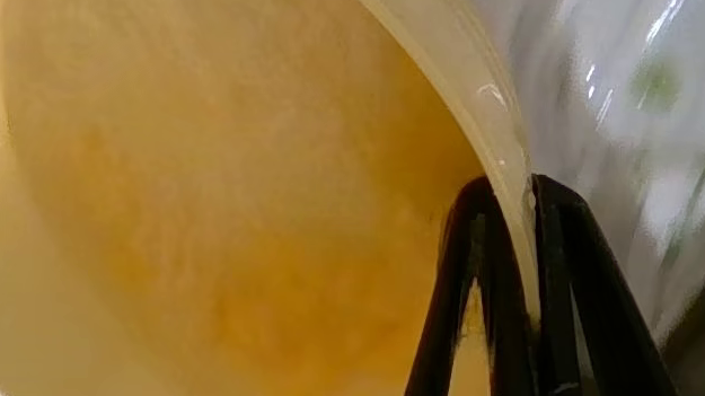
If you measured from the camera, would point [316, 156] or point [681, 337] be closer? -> Point [316, 156] is the nearer one.
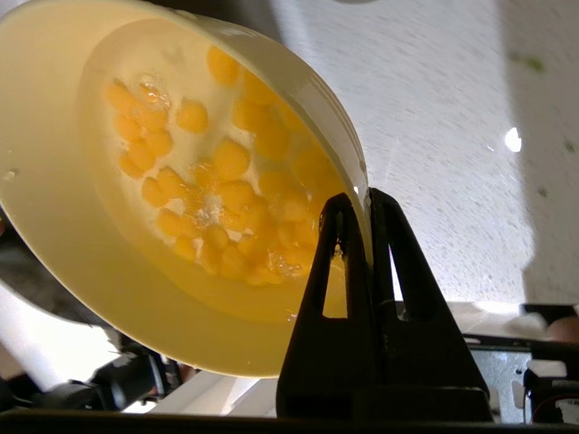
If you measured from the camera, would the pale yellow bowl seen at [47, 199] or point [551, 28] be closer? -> The pale yellow bowl seen at [47, 199] is the nearer one.
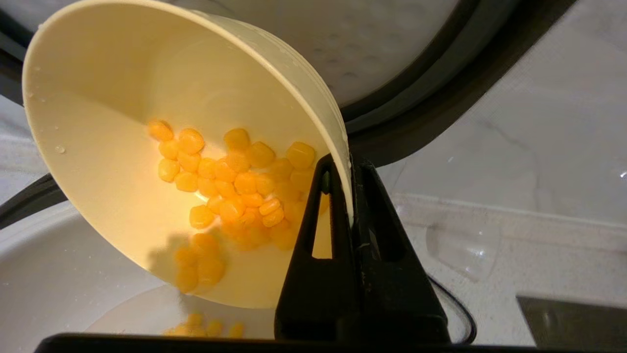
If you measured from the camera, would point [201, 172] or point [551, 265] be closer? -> Point [201, 172] is the nearer one.
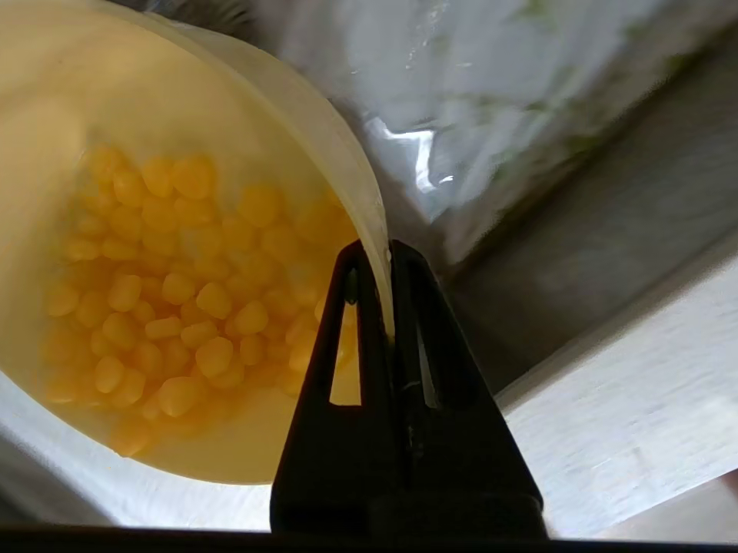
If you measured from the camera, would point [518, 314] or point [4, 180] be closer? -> Point [4, 180] is the nearer one.
